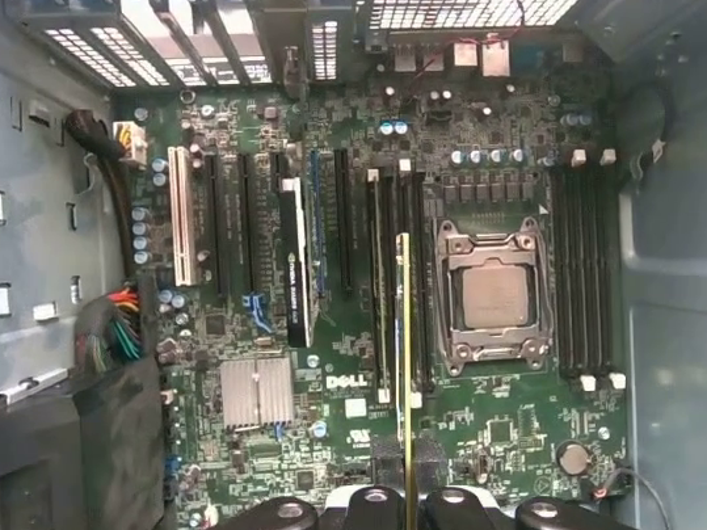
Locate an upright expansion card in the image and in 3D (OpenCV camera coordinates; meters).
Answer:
(294, 266), at (-0.030, 0.001, 0.270)

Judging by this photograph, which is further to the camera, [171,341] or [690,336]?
[171,341]

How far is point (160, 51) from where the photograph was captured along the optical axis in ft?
0.90

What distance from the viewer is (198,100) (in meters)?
0.34

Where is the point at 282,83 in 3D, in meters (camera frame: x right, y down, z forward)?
(-0.045, -0.115, 0.329)

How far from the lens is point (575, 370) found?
34.2cm

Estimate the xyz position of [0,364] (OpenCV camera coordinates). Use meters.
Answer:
(-0.142, 0.040, 0.212)

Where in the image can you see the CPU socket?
(488,298)

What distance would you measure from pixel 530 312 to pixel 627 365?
7.8 cm

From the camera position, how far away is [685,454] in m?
0.29

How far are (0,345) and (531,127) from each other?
0.32m

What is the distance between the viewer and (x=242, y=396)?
1.088ft

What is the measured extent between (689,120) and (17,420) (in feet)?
1.15

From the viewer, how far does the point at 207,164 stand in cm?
32.7

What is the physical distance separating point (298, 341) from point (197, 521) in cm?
15.9

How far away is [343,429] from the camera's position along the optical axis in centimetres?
34.4

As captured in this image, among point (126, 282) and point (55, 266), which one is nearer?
point (55, 266)

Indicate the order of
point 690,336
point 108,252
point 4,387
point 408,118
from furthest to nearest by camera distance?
point 408,118
point 108,252
point 690,336
point 4,387

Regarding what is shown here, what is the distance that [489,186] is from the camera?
1.114 feet
